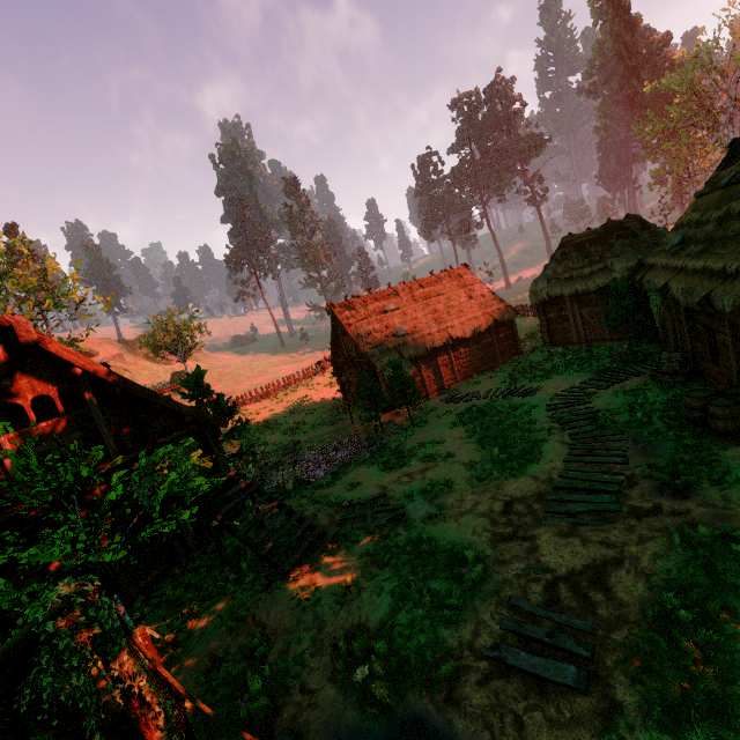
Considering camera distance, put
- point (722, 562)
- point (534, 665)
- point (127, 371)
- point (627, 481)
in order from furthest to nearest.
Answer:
point (127, 371) → point (627, 481) → point (722, 562) → point (534, 665)

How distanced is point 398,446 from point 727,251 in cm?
1285

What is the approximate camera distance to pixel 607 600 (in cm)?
604

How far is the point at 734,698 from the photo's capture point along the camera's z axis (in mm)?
4359

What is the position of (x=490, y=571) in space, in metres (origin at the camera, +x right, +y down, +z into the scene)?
(2.42, 4.03, 7.40)

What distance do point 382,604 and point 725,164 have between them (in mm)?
20917

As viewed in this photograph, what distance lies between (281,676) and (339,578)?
2184 mm

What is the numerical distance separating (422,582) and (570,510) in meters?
3.85

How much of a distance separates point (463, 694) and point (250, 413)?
28.2 metres

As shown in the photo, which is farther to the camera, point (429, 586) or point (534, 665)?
point (429, 586)

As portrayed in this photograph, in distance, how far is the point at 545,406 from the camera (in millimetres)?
15070

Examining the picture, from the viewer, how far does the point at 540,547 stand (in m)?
7.57

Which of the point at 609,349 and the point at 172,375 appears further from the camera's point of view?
the point at 172,375

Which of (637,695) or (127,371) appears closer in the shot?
(637,695)

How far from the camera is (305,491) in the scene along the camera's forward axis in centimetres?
1534

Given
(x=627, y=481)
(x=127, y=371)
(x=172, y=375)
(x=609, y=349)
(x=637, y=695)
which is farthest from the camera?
(x=127, y=371)

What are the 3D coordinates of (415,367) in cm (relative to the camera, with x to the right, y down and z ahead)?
(308, -19, 2495)

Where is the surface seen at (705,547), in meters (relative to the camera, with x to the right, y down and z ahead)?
(5.65, 2.98, 6.22)

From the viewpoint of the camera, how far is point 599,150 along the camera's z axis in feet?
240

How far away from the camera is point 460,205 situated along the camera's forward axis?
68438 mm

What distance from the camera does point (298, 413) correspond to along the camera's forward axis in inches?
1177

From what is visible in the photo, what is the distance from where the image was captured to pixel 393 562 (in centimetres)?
845

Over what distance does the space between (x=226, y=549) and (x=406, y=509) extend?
5.47 m
